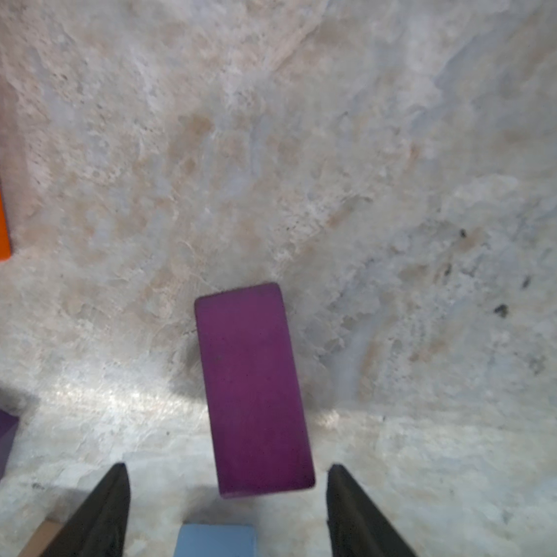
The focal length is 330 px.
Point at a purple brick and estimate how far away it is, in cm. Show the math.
Location: (251, 384)
Edge pixels: (206, 397), (298, 384)
Size in pixels = √((298 − 206)² + (397 − 384)²) = 93 px
Real size ≈ 2.7 cm
Depth = focal length × real size ÷ size in pixels = 330 × 2.7 ÷ 93 = 9.6 cm
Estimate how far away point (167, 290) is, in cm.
11.1
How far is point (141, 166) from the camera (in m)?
0.103
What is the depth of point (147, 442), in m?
0.125
